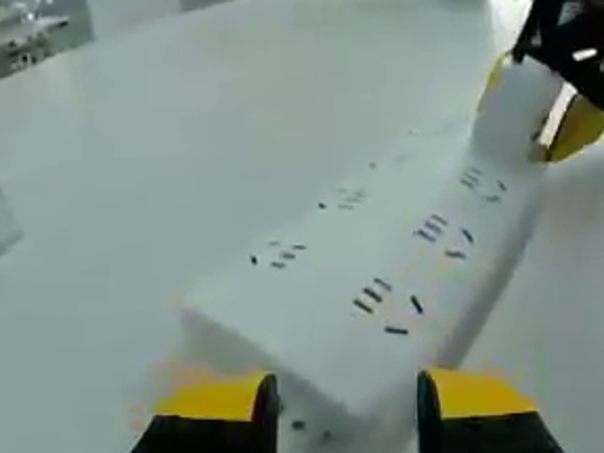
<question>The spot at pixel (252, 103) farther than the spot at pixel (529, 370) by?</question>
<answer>About 9.6 in</answer>
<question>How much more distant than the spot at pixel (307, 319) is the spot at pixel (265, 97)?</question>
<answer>About 9.9 in</answer>
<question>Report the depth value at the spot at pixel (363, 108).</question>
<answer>About 13.9 in</answer>
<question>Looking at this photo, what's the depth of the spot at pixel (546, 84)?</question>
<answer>About 7.8 in</answer>
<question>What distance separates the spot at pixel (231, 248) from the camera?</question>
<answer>About 8.8 in</answer>
